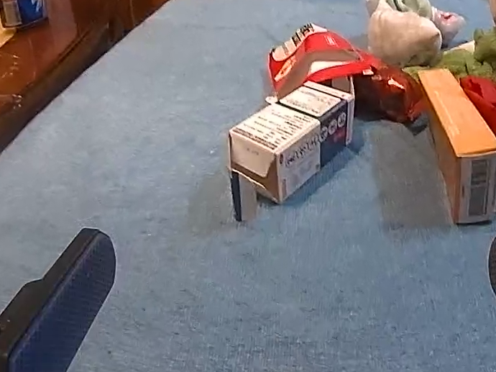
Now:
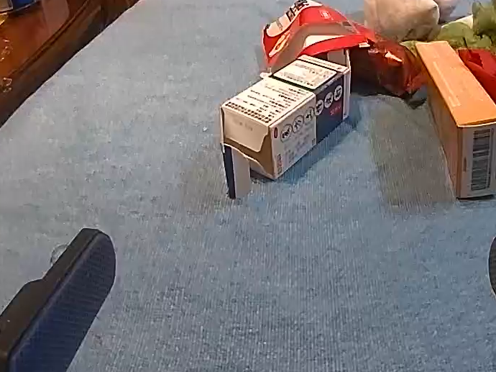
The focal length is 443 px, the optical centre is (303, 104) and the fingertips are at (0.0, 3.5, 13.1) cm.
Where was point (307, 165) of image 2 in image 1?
[311, 190]
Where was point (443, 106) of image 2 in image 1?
[443, 134]
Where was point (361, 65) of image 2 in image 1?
[364, 91]
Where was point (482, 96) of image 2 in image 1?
[481, 125]
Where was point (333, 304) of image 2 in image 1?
[334, 323]
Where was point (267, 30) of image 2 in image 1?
[272, 54]
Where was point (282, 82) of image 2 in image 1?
[287, 109]
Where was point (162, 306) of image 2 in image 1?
[170, 323]
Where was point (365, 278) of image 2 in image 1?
[365, 300]
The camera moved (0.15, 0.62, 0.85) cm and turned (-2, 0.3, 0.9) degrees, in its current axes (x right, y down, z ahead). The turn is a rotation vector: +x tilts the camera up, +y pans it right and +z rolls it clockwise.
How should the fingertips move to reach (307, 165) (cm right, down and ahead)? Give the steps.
Match in image 1: (311, 190)
Lens distortion: small
Without the rotation = (311, 190) rotated by (2, -0.3, -0.9) degrees = (310, 174)
Parallax in y = 174 - 165 = 9 px, too small to triangulate
Depth ≈ 24.1 cm
Right of the camera = (x - centre x) · depth / focal length = (307 - 303) · 24.1 / 443 = 0.2 cm
Down from the camera = (y - centre y) · depth / focal length = (165 - 104) · 24.1 / 443 = 3.3 cm
From the fingertips = (right, down, depth) - fingertips = (0.2, 3.3, 24.1) - (0.0, 3.5, 13.1) = (0.2, -0.2, 11.0) cm
Is that point where the fingertips would close? no
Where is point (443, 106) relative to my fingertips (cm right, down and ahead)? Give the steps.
Match in image 1: (443, 134)
Lens distortion: too large to triangulate
Depth ≈ 22.5 cm
Right of the camera ≈ 7.4 cm
Down from the camera ≈ 0.1 cm
From the fingertips = (right, down, depth) - fingertips = (7.4, 0.1, 22.5) - (0.0, 3.5, 13.1) = (7.4, -3.4, 9.4) cm
Is that point where the fingertips would close? no
